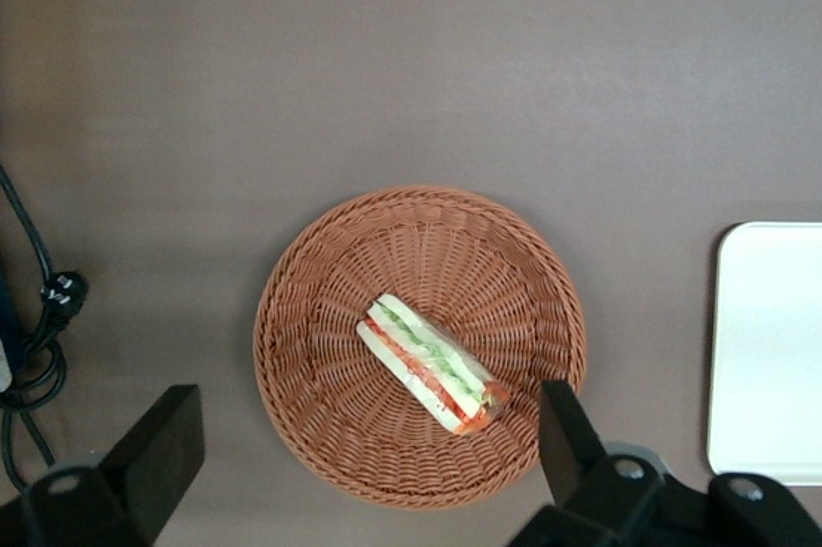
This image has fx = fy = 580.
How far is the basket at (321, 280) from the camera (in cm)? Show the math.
Physical span ≈ 28.9 cm
Edges: (334, 483), (501, 205)
Span in pixels = √((501 − 334)² + (483 − 205)²) = 324 px
Depth = focal length × physical span ÷ span in pixels = 580 × 28.9 ÷ 324 = 51.7 cm
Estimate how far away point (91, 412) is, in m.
0.56
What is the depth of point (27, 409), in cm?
54.7
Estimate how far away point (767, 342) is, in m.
0.57
